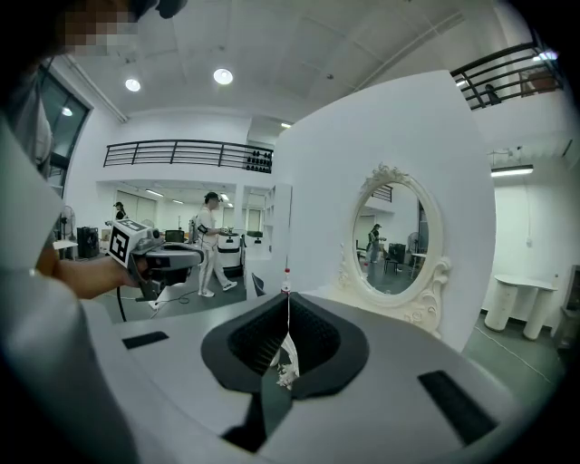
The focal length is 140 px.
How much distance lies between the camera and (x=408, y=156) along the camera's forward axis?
47.5cm

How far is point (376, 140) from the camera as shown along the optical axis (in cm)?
63.4

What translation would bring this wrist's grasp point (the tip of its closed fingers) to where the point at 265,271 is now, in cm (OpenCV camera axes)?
(-35.6, 54.9, 181.7)

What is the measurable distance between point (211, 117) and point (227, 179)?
2425 mm

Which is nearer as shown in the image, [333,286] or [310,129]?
[333,286]

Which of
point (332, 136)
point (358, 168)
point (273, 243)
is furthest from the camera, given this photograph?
point (273, 243)

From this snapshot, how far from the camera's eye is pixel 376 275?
65.1cm

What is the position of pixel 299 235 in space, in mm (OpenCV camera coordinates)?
(100, 65, 1644)

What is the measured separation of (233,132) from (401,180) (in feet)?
15.99

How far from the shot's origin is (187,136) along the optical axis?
314.8cm

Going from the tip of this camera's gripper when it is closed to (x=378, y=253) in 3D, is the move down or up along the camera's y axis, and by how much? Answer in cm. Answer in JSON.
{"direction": "down", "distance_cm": 7.3}

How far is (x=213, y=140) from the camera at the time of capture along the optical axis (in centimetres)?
336.7

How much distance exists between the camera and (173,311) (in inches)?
54.32

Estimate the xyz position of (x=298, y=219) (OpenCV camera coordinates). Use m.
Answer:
(0.093, -0.124, 1.704)

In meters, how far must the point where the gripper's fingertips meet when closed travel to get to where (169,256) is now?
0.21

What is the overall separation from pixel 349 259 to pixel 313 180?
0.91 metres

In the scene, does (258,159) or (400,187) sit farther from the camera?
(258,159)

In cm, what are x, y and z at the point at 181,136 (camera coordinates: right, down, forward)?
(-336.6, -287.6, 308.4)

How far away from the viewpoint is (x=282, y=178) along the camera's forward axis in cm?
255.6

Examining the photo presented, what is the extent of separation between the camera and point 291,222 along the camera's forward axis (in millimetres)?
1933

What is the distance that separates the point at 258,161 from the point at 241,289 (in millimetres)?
3557

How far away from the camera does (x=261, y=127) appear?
14.353ft

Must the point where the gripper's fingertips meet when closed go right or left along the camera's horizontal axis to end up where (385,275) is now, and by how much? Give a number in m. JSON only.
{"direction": "right", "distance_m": 0.485}

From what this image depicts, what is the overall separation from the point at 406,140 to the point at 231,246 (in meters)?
3.18

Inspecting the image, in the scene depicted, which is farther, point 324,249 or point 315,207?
point 315,207

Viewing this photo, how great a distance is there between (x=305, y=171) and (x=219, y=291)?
94.75 inches

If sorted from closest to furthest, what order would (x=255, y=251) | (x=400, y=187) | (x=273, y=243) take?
1. (x=400, y=187)
2. (x=273, y=243)
3. (x=255, y=251)
